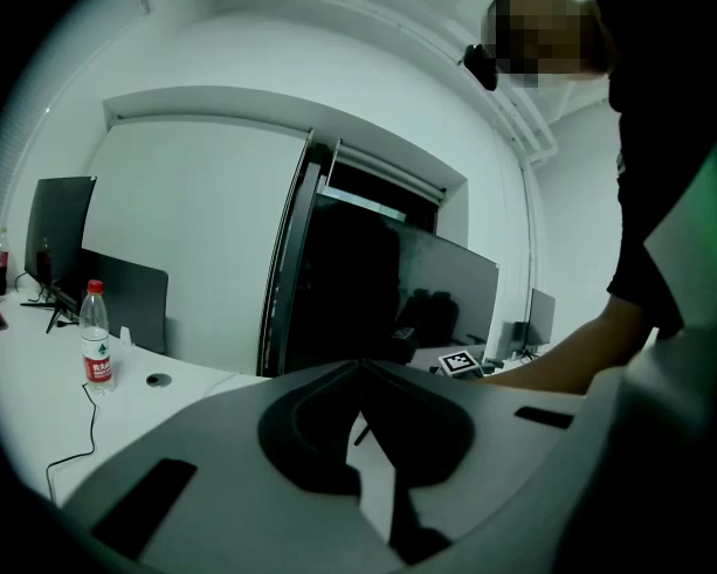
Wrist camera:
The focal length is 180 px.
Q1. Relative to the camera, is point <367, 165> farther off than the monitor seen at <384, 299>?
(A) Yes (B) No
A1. (A)

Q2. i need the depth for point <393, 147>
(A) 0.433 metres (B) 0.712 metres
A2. (B)

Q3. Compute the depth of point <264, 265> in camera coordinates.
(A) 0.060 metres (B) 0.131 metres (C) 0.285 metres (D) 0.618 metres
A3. (D)

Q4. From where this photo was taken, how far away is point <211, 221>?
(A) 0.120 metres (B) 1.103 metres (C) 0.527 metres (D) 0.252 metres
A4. (C)

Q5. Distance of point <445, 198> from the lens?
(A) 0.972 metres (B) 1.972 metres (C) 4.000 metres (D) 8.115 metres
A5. (A)

